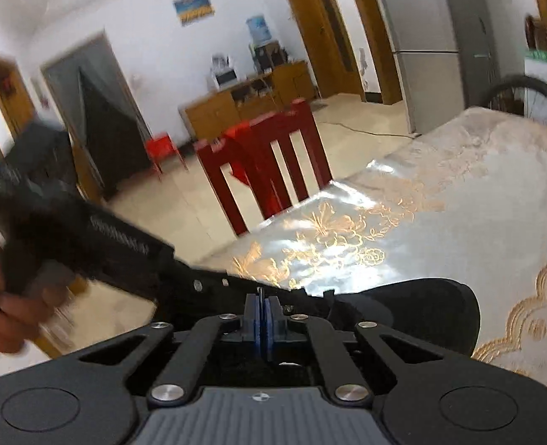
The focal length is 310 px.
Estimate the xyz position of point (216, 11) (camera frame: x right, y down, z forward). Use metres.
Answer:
(-0.696, -2.702, 3.315)

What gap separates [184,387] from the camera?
0.183 ft

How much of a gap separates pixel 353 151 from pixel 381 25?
1.49 m

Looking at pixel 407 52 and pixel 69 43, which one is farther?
pixel 69 43

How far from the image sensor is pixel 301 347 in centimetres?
8.6

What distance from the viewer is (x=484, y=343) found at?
209mm

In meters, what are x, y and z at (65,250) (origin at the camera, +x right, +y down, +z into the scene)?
(-0.119, 0.016, 0.150)

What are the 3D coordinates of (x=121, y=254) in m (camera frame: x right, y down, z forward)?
(-0.085, 0.018, 0.161)

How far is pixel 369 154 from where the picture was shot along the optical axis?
2207mm

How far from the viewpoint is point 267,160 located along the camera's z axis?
871 mm

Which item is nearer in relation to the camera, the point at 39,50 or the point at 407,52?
the point at 407,52

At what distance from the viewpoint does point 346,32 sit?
114.20 inches

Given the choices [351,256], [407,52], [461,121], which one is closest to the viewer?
[351,256]

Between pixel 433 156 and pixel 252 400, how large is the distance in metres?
0.53

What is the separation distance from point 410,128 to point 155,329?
8.003ft

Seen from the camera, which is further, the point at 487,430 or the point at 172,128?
the point at 172,128

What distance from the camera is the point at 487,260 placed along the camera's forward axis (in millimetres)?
276

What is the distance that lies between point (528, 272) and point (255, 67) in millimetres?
4026

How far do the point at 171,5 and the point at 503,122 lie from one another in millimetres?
3984

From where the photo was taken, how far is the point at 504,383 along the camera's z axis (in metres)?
0.05

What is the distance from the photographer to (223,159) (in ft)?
2.70

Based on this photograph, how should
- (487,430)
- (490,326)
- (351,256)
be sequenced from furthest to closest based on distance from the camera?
1. (351,256)
2. (490,326)
3. (487,430)

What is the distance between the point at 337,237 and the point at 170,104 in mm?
3714
